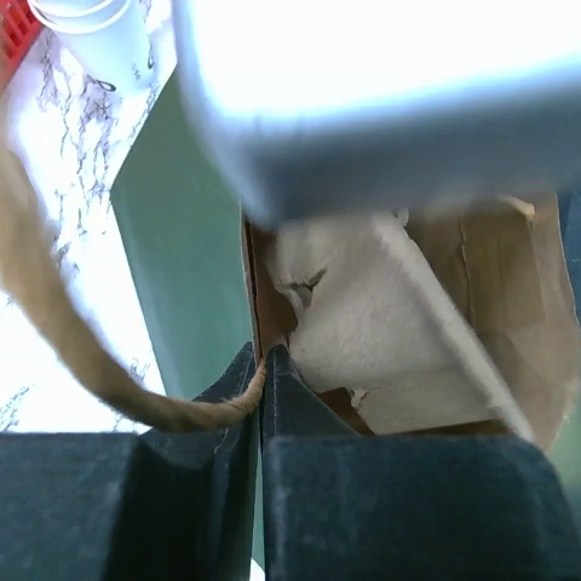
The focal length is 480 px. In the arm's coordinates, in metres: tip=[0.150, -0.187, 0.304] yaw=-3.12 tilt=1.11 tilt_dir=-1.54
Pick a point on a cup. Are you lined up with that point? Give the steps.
Cup: pixel (114, 51)
Spot straight below the gripper: (265, 356)
Gap right in the picture ≈ -0.147 m
Gap up in the picture ≈ 0.289 m
Picture right, in the arm's axes = (cos(yaw), sin(yaw)) = (cos(-3.12), sin(-3.12)) = (-1.000, -0.022)
Picture up, in the arm's axes = (-sin(yaw), cos(yaw)) = (0.022, -1.000)
Move = gap right × picture right + gap up × picture up = -0.147 × (-1.000, -0.022) + 0.289 × (0.022, -1.000) = (0.153, -0.286) m
New position = tip + move = (0.150, -0.187) + (0.153, -0.286) = (0.303, -0.473) m
Distance to move = √(0.153² + (-0.286)²) = 0.324 m
Lined up (within 0.02 m)? 0.324 ≥ 0.02, so no
